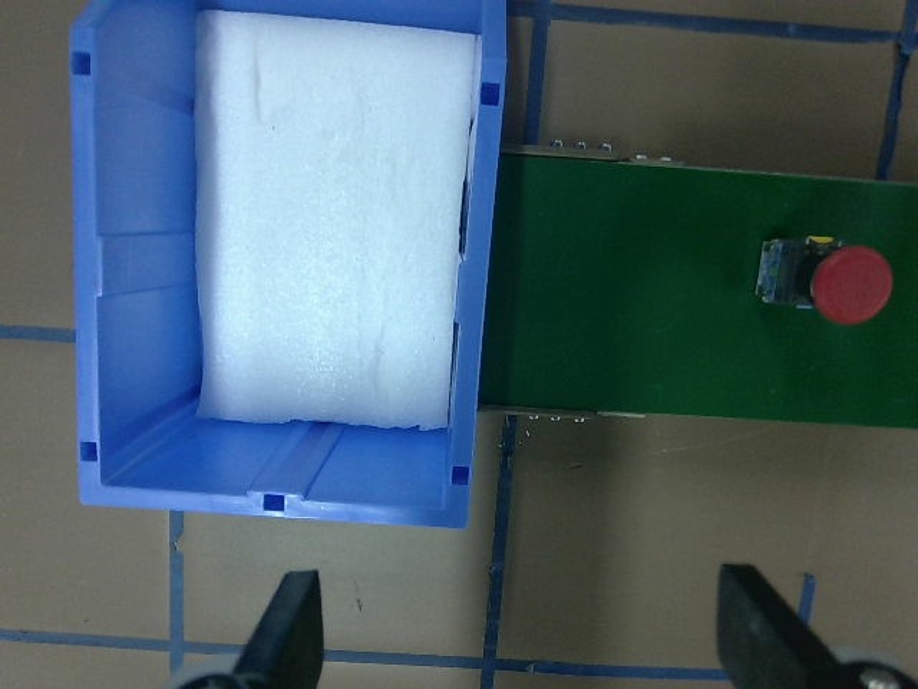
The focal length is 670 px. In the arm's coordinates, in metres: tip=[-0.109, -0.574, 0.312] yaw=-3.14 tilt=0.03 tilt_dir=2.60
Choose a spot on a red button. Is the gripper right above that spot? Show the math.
Red button: at (852, 283)
Going straight down, the gripper lands at: (481, 413)
Gap right in the picture ~ 0.185 m
Gap up in the picture ~ 0.063 m
Picture right, in the arm's axes = (cos(yaw), sin(yaw)) = (cos(-3.14), sin(-3.14)) = (-1.000, -0.002)
Picture up, in the arm's axes = (-sin(yaw), cos(yaw)) = (0.002, -1.000)
Move = gap right * picture right + gap up * picture up = 0.185 * (-1.000, -0.002) + 0.063 * (0.002, -1.000) = (-0.185, -0.063) m
Target = tip + move = (-0.109, -0.574) + (-0.185, -0.063) = (-0.294, -0.637) m
Length of the move = sqrt((-0.185)**2 + (-0.063)**2) = 0.195 m
Lined up (within 0.02 m)? 0.195 >= 0.02, so no
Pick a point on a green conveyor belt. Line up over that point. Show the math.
Green conveyor belt: at (626, 309)
Going straight down, the gripper lands at: (481, 413)
Gap right in the picture ~ 0.090 m
Gap up in the picture ~ 0.048 m
Picture right, in the arm's axes = (cos(yaw), sin(yaw)) = (cos(-3.14), sin(-3.14)) = (-1.000, -0.002)
Picture up, in the arm's axes = (-sin(yaw), cos(yaw)) = (0.002, -1.000)
Move = gap right * picture right + gap up * picture up = 0.090 * (-1.000, -0.002) + 0.048 * (0.002, -1.000) = (-0.090, -0.048) m
Target = tip + move = (-0.109, -0.574) + (-0.090, -0.048) = (-0.199, -0.622) m
Length of the move = sqrt((-0.090)**2 + (-0.048)**2) = 0.102 m
Lined up before moving (within 0.02 m)? 0.102 >= 0.02, so no
